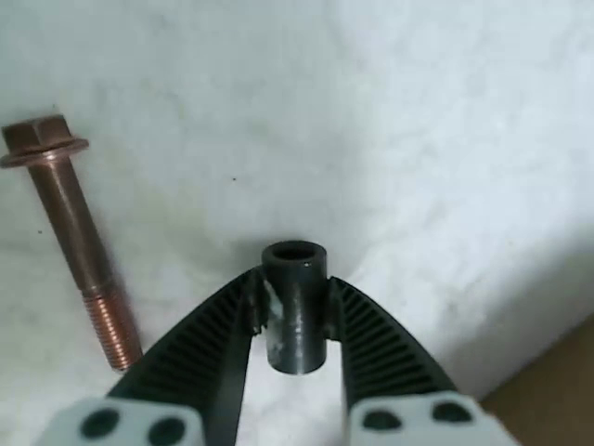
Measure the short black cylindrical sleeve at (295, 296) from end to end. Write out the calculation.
Physical size ≈ 4.1 cm
Opposite edges: (290, 241), (303, 373)
Size in the image = √((303 − 290)² + (373 − 241)²) = 133 px
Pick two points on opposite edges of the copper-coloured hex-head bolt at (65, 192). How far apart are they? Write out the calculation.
Physical size ≈ 6.5 cm
Opposite edges: (25, 121), (133, 314)
Size in the image = √((133 − 25)² + (314 − 121)²) = 221 px
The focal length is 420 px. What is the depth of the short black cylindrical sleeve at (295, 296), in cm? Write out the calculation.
Distance = focal length × physical size / size in the image = 420 × 4.1 / 133 = 12.9 cm
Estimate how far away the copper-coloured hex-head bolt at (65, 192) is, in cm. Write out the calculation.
Distance = focal length × physical size / size in the image = 420 × 6.5 / 221 = 12.4 cm
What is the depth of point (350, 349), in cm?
9.8
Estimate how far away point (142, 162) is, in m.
0.124
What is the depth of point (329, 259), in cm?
14.1
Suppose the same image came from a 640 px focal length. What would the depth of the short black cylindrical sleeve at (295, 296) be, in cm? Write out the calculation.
Distance = focal length × physical size / size in the image = 640 × 4.1 / 133 = 19.7 cm
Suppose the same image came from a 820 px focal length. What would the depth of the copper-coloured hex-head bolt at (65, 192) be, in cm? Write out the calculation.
Distance = focal length × physical size / size in the image = 820 × 6.5 / 221 = 24.1 cm
